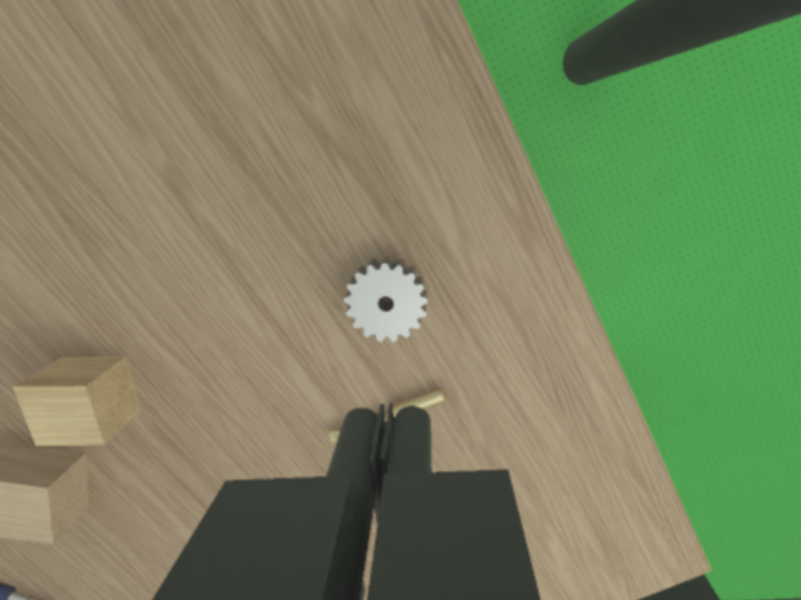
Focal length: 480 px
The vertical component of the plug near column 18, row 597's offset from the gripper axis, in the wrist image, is 255 millimetres down.
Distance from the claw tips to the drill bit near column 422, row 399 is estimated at 203 millimetres.
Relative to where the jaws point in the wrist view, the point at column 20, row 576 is 243 millimetres down.
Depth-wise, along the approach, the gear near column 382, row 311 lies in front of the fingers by 171 millimetres.
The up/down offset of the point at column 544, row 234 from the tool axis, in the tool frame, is 9 millimetres up.
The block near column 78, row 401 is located 248 millimetres from the end effector's fingertips.
